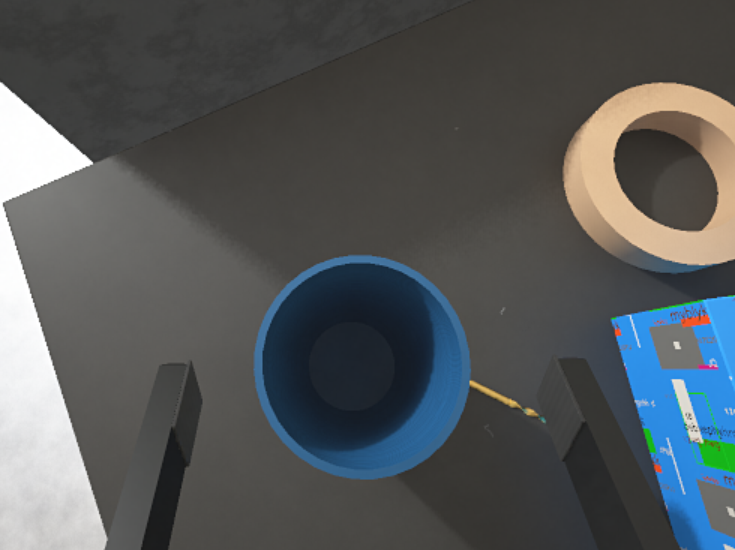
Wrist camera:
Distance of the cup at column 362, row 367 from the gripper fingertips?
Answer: About 17.0 centimetres.
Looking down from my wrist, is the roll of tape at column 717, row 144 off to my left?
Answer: No.
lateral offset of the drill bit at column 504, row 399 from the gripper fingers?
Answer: Right: 8.9 centimetres.
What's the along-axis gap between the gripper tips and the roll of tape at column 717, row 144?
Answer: About 19.9 centimetres.
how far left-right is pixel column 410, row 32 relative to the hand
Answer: Right: 5.1 centimetres.
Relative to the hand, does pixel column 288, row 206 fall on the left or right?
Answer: Left.
